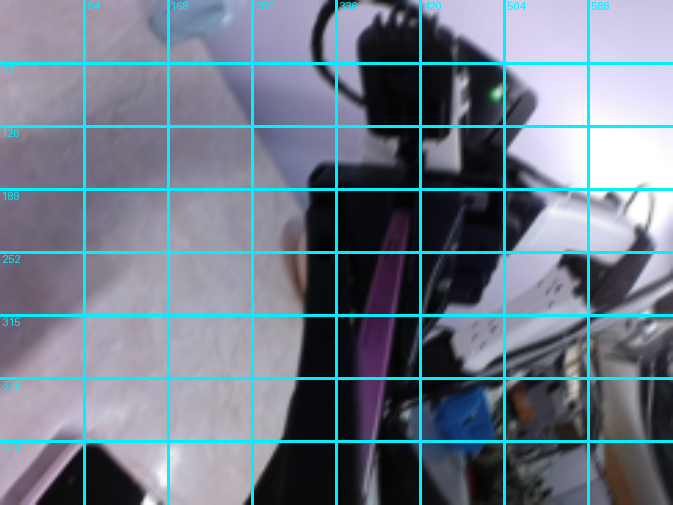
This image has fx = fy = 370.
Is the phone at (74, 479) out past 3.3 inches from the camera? Yes
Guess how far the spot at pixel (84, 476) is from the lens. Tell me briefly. Roughly 5.1 inches.
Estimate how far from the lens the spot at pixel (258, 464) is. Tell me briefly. Approximately 10.3 inches.
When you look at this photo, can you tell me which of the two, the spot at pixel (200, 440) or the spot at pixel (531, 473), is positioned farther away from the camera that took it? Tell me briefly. the spot at pixel (531, 473)
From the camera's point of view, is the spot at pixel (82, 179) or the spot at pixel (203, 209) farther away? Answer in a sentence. The spot at pixel (203, 209) is the farther one.
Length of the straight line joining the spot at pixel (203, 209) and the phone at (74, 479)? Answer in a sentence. I'd say 10.8 inches.
